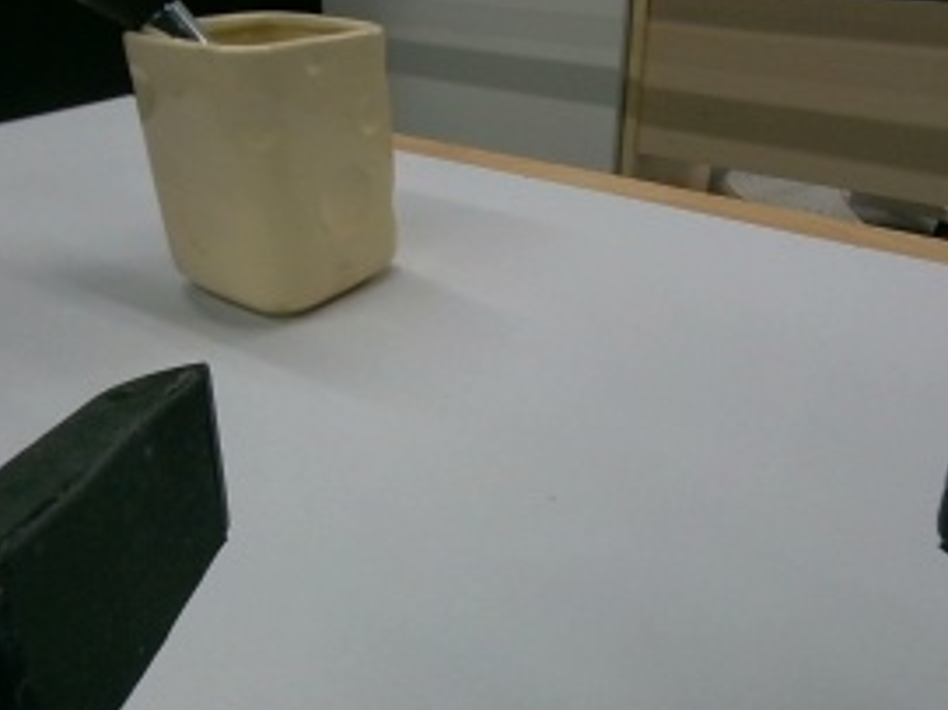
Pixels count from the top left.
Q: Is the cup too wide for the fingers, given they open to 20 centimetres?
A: No
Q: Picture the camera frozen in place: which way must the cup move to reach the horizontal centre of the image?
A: Right
